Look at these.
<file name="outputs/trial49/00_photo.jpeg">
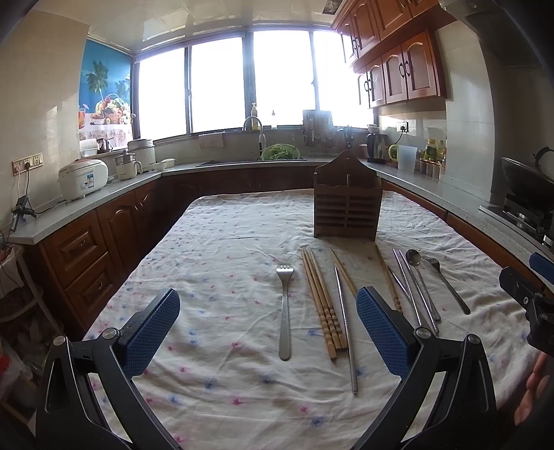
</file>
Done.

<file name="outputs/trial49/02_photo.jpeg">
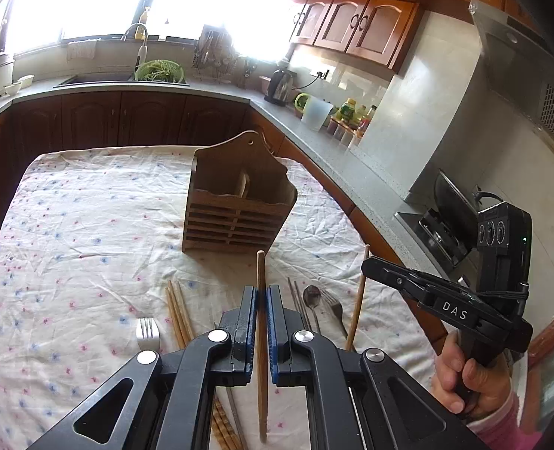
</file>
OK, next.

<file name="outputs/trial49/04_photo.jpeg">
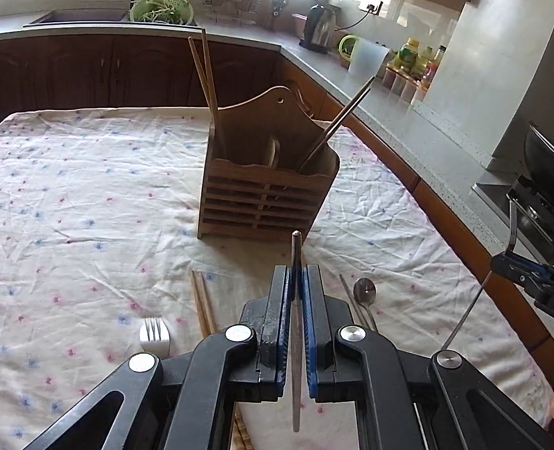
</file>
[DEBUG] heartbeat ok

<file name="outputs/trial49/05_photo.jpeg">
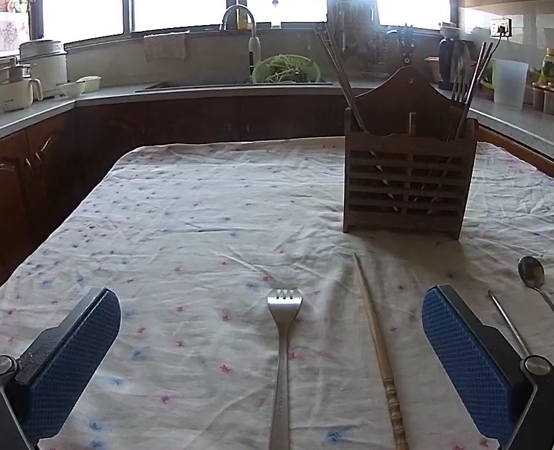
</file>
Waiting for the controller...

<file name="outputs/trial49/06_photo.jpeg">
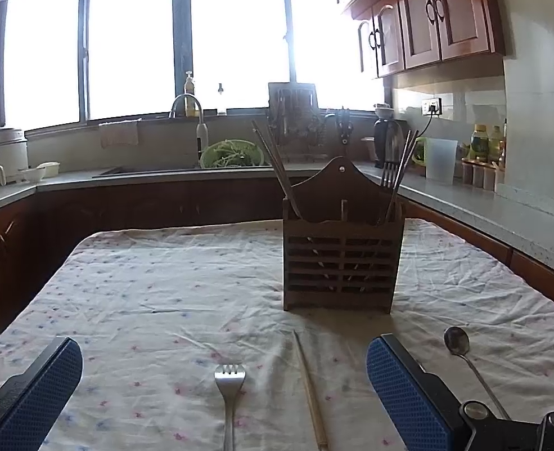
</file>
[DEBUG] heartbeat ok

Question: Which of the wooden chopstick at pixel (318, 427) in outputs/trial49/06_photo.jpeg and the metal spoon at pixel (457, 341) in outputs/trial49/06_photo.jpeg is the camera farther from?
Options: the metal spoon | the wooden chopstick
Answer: the metal spoon

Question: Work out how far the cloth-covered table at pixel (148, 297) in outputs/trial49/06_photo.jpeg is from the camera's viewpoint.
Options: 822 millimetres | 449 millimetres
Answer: 449 millimetres

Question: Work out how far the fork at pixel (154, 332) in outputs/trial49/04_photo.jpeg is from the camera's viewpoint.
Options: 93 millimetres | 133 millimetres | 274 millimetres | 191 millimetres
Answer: 274 millimetres

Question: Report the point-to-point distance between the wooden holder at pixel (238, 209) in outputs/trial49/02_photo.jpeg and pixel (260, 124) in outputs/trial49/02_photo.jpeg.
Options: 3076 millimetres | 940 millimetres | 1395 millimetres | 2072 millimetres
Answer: 940 millimetres

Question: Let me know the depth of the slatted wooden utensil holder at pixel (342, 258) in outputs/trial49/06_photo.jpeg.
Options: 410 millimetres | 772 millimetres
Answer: 410 millimetres

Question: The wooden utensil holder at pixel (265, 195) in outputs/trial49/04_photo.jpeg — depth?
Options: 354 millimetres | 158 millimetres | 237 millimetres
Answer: 354 millimetres

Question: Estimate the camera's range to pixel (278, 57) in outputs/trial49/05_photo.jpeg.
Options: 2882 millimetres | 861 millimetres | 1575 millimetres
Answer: 1575 millimetres

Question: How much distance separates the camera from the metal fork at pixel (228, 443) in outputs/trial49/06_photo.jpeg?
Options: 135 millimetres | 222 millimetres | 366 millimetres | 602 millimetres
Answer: 222 millimetres

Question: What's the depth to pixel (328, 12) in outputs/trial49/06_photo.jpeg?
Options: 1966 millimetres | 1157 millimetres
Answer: 1966 millimetres

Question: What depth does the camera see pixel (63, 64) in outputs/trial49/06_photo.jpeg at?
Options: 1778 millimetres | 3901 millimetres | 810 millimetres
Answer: 1778 millimetres

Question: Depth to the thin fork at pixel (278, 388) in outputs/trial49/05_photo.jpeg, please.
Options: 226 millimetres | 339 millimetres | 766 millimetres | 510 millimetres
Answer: 226 millimetres

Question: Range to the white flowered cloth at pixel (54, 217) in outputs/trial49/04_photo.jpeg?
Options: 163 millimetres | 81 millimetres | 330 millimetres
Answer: 330 millimetres

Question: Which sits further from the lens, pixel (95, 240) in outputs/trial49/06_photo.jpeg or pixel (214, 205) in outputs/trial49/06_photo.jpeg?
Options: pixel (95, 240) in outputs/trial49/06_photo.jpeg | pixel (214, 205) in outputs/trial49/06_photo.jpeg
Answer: pixel (214, 205) in outputs/trial49/06_photo.jpeg

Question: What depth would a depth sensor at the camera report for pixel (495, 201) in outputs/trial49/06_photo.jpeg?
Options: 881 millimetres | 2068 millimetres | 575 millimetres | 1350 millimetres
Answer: 881 millimetres

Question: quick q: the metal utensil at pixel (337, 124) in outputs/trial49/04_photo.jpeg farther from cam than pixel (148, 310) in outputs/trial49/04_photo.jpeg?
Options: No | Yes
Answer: Yes

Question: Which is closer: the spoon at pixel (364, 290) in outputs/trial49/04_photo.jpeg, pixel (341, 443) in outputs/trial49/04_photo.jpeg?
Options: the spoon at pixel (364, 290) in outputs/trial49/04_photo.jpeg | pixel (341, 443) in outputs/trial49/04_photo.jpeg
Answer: pixel (341, 443) in outputs/trial49/04_photo.jpeg

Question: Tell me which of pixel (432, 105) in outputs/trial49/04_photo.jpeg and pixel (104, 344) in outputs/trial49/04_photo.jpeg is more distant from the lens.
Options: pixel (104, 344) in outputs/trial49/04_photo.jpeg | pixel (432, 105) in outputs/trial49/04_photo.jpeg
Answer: pixel (432, 105) in outputs/trial49/04_photo.jpeg

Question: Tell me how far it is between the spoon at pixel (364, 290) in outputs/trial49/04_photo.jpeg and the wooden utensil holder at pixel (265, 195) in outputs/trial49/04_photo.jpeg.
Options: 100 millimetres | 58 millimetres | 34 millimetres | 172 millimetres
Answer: 172 millimetres

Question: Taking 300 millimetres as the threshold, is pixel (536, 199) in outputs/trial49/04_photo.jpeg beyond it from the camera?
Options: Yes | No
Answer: Yes

